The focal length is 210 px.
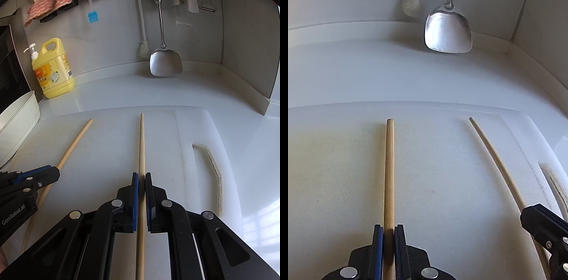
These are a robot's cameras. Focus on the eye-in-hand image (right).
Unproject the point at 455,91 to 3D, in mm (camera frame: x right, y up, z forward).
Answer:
(39, 68, 291)

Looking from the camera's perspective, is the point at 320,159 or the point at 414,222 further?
the point at 320,159

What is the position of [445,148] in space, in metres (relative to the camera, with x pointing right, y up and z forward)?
(0.016, -0.008, 0.192)

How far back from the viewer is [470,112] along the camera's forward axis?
0.245 m

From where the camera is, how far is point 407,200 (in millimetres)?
147

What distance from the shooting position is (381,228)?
0.107m

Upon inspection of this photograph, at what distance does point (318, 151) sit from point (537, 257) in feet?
0.658

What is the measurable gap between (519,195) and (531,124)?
0.133m

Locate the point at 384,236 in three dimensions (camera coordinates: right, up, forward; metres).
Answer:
(-0.024, -0.056, 0.114)

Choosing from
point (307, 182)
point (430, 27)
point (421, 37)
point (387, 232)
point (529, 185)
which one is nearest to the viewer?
point (387, 232)

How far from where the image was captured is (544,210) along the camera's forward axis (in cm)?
13.7

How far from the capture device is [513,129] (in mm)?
244

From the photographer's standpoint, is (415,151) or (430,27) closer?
(415,151)

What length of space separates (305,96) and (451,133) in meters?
0.174

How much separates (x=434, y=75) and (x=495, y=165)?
0.177 m

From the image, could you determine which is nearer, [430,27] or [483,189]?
[483,189]

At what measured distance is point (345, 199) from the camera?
13.6 centimetres

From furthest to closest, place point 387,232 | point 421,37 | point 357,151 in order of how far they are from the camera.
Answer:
point 421,37 → point 357,151 → point 387,232

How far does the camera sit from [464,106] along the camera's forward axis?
253 mm

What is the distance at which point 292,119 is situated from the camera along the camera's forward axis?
182mm

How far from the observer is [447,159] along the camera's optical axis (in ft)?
0.600

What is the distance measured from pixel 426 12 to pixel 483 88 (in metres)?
0.217

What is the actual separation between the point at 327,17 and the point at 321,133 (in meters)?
0.311
